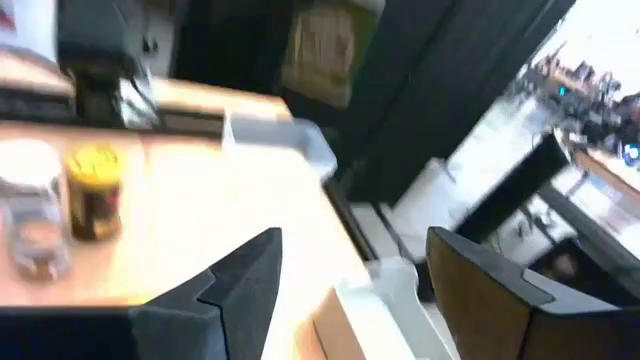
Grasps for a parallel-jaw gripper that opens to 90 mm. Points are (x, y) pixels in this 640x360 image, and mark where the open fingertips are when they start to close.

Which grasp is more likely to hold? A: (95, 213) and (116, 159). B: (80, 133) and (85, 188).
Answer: A

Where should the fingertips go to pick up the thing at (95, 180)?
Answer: [[65, 207], [140, 178]]

